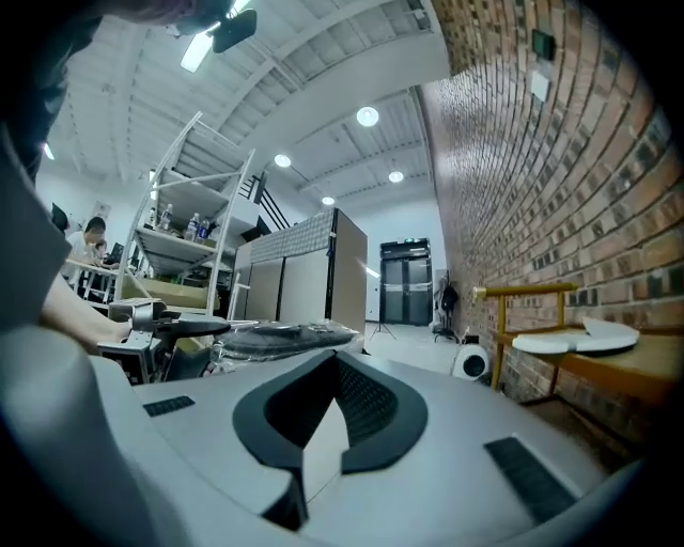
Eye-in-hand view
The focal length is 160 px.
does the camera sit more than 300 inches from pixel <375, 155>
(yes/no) no
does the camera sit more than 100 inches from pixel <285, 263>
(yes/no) no
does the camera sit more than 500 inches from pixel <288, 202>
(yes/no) no
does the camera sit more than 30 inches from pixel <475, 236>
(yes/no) yes
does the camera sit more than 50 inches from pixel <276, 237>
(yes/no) yes
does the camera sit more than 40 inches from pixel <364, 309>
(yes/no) yes
